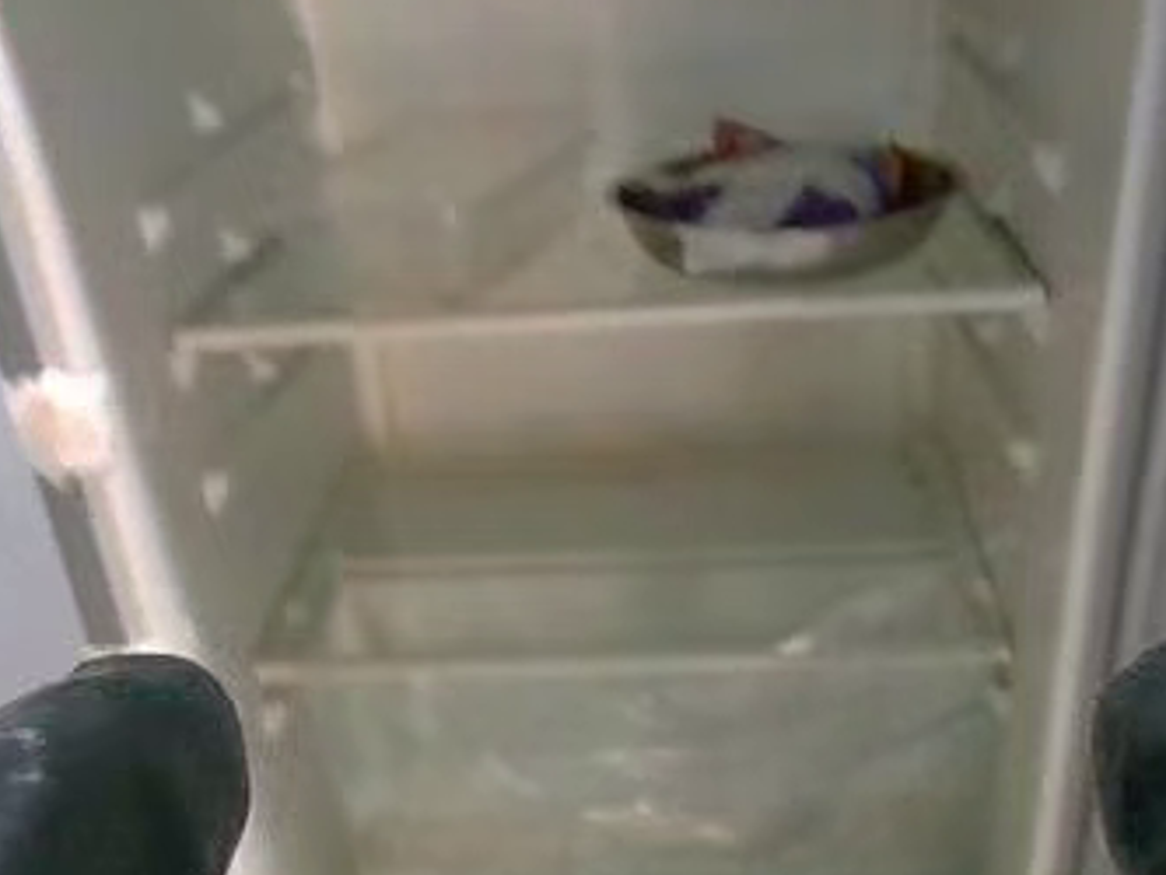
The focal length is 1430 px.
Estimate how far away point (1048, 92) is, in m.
0.57
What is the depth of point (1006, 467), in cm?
67.9
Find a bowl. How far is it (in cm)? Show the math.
Location: (786, 197)
Opposite edges: (611, 199), (950, 199)
Apparent span = 950 − 611 = 339 px
True span ≈ 15.3 cm
Depth = focal length × true span / apparent span = 1430 × 15.3 / 339 = 64.5 cm
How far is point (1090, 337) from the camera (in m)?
0.52
